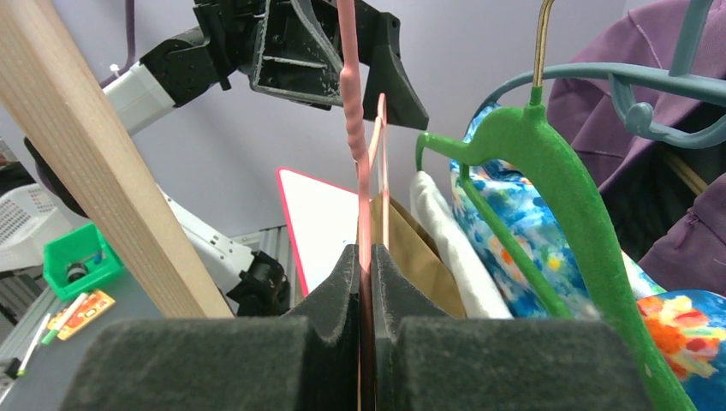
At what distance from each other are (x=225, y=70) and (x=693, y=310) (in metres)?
0.407

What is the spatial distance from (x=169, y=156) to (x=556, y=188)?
82.1cm

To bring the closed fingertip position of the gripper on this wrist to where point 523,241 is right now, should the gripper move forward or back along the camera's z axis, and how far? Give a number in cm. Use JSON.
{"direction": "forward", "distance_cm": 8.2}

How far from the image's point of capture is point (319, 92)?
258 millimetres

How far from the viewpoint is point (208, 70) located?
366 mm

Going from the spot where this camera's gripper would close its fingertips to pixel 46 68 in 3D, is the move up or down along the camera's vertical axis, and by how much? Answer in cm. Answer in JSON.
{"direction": "up", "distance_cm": 4.9}

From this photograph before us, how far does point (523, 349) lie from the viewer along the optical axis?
3.2cm

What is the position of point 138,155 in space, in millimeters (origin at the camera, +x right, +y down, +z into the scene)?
(-72, -18, 115)

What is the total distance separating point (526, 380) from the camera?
31mm

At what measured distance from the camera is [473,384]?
31 millimetres

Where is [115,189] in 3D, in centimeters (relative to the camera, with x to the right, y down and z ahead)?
(-7.2, -0.6, 10.4)

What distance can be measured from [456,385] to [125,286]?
38.09 inches

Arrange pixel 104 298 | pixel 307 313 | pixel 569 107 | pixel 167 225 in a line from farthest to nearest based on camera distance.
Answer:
pixel 104 298, pixel 569 107, pixel 167 225, pixel 307 313

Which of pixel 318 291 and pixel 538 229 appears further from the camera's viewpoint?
pixel 538 229

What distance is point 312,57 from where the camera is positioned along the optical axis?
0.259m

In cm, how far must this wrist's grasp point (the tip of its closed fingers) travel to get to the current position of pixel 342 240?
44.8

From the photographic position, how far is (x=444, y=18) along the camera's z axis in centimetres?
69.1

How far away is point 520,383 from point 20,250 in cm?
133.9

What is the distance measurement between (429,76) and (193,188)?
568mm

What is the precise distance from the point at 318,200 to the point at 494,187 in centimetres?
43.6

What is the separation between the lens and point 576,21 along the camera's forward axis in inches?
28.43

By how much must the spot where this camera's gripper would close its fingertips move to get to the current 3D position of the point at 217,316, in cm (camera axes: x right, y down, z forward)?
(-5.7, 2.5, -0.8)

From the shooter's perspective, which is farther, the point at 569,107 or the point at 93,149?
the point at 569,107

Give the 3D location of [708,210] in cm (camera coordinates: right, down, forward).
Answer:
(16.7, -0.1, 18.1)

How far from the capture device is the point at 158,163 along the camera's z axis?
0.788 meters

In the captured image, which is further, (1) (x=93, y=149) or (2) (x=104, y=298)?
(2) (x=104, y=298)

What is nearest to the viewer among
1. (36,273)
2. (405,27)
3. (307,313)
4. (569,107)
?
(307,313)
